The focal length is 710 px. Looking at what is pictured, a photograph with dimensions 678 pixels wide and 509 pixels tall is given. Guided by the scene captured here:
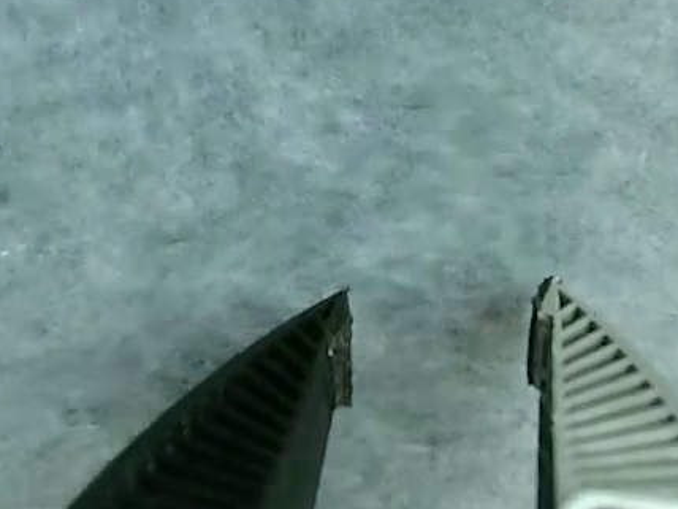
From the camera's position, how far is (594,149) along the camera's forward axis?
0.387 ft

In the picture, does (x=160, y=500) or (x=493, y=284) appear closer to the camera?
(x=160, y=500)

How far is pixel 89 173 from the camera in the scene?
5.01 inches

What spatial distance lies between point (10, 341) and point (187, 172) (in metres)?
0.047

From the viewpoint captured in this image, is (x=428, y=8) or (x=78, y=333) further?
(x=78, y=333)

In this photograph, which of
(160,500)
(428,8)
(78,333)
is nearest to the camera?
(160,500)

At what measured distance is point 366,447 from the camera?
13.6 centimetres

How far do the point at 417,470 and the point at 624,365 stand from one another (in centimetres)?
5.1

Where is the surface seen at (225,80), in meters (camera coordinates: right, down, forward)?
(-0.019, -0.029, 0.121)

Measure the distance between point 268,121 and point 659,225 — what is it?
7.0cm

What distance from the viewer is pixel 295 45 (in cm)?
11.8

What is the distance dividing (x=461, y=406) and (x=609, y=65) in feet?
0.215

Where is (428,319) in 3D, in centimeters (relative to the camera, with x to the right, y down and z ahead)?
(1.6, 1.2, 12.9)

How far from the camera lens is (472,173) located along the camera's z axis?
0.121m

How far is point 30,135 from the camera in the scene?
126 mm

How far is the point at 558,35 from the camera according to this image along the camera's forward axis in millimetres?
114

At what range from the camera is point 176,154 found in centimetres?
12.5

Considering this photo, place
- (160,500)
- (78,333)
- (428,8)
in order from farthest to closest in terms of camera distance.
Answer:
(78,333) → (428,8) → (160,500)

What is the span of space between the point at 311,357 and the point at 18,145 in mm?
63

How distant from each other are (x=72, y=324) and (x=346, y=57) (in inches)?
2.72

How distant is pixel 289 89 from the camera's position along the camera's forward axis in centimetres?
12.0

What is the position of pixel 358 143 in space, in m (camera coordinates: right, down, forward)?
(0.003, -0.019, 0.121)
